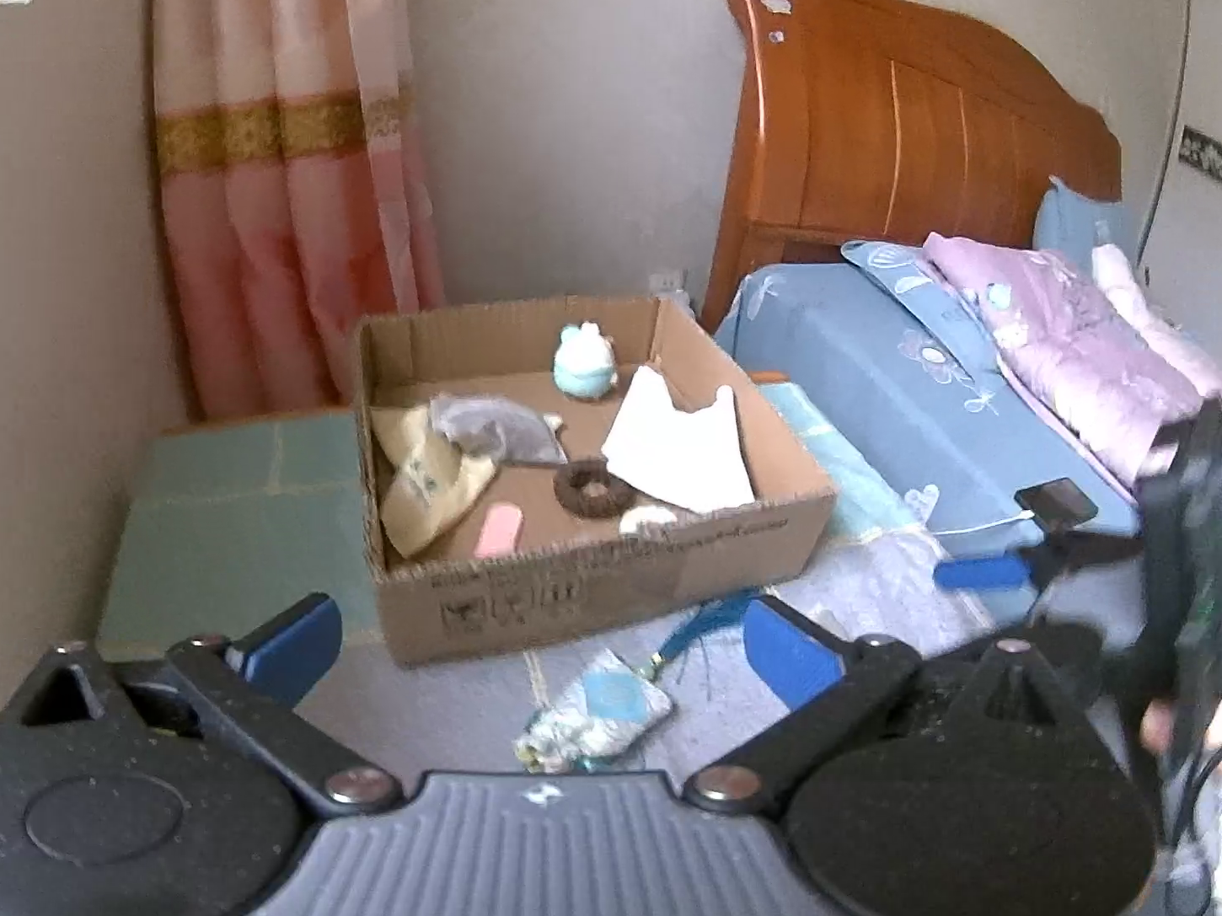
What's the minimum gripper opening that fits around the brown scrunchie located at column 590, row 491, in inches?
I'd estimate 1.8 in.
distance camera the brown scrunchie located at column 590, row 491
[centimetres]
39.1 cm or so.
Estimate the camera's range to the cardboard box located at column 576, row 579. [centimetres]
About 29.5 cm.
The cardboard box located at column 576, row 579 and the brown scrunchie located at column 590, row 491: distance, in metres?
It comes to 0.104 m.
